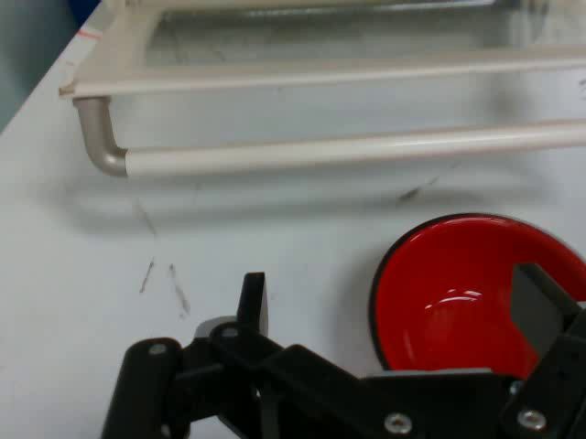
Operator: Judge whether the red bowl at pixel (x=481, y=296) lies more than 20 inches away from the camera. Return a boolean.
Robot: False
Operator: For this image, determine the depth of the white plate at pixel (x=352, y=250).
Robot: No white plate in view.
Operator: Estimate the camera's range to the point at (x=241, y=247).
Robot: 15.9 inches.
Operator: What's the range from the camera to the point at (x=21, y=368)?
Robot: 14.1 inches.
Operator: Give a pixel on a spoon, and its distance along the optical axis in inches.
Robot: No spoon in this image.
